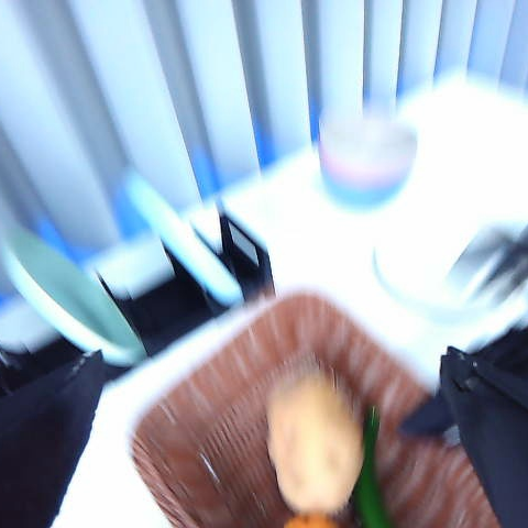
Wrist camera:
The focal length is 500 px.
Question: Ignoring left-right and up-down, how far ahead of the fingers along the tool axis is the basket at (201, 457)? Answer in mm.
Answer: Around 255 mm forward.

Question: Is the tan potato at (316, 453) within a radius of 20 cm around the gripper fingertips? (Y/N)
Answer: N

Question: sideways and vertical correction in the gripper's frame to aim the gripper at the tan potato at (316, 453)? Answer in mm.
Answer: Shift 30 mm right and 182 mm down.

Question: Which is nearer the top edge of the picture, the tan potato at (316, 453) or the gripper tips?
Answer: The gripper tips are nearer the top of the picture than the tan potato at (316, 453).

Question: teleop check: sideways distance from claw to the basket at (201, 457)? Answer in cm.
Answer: Should be 6.7 cm left.

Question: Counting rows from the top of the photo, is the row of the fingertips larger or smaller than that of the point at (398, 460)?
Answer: The row number is smaller for the fingertips.

